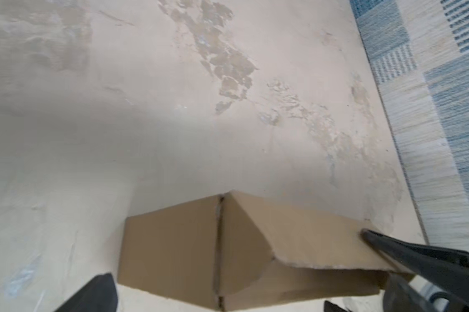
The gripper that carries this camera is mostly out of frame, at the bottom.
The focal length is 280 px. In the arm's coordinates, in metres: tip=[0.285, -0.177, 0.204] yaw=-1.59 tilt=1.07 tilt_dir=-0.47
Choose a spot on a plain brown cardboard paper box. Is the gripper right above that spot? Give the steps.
Plain brown cardboard paper box: at (231, 251)
Where the gripper would land: (99, 283)
Offset right in the picture ~ 0.017 m
Offset up in the picture ~ 0.014 m
Picture right, in the arm's axes = (cos(yaw), sin(yaw)) = (cos(-1.59), sin(-1.59)) = (-0.019, -1.000)
Picture up, in the arm's axes = (-sin(yaw), cos(yaw)) = (1.000, -0.019)
Move = offset right * picture right + offset up * picture up = 0.017 * (-0.019, -1.000) + 0.014 * (1.000, -0.019) = (0.014, -0.017) m
Goal = tip + move = (0.285, -0.177) + (0.014, -0.017) = (0.299, -0.194) m
Distance to move = sqrt(0.014**2 + (-0.017)**2) = 0.022 m
Lined up (within 0.02 m)? 0.022 >= 0.02, so no
